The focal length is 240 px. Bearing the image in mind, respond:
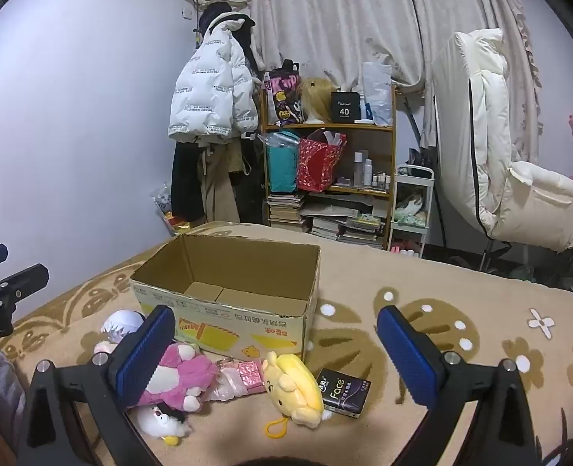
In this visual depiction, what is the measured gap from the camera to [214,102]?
940mm

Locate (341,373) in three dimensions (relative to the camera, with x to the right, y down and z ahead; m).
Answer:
(0.068, 0.168, 0.249)

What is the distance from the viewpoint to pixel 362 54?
1.00m

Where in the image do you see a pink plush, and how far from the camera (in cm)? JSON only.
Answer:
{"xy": [182, 376], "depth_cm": 20.0}

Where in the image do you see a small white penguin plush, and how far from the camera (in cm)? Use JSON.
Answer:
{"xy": [162, 420], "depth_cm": 16.6}

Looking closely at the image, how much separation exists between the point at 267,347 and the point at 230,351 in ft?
0.20

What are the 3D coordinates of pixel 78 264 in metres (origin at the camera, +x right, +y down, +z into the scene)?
(-1.120, 0.162, 0.922)

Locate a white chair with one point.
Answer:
(510, 182)

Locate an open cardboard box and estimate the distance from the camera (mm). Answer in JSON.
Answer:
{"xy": [235, 287], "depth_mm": 422}

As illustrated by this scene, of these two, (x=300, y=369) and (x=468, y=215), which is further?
(x=468, y=215)

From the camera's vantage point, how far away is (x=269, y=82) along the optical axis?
1067mm

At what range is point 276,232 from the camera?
27.56 inches

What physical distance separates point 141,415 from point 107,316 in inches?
10.26

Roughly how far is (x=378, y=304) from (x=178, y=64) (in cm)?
172.4

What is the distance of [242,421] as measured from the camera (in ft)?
0.68

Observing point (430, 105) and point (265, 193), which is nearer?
point (430, 105)

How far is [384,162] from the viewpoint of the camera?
4.074 feet

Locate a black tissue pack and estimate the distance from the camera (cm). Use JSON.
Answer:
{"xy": [343, 393], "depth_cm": 22.2}

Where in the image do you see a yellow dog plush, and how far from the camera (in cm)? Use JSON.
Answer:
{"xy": [297, 388], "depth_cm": 18.9}

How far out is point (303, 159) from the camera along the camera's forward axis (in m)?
1.14

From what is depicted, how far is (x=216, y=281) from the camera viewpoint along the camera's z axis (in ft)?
1.40

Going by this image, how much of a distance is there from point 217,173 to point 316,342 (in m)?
1.16
